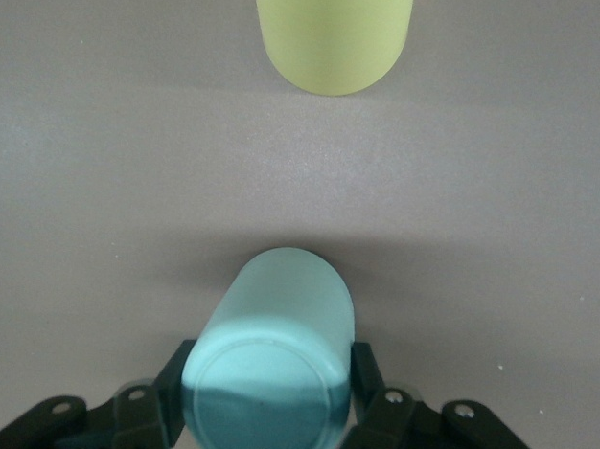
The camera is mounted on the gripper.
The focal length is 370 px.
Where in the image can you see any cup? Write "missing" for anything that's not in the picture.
(277, 349)
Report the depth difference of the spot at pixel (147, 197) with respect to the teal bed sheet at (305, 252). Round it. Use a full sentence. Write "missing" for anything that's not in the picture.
missing
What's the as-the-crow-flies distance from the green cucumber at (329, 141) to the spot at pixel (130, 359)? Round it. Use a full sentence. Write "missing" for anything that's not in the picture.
missing
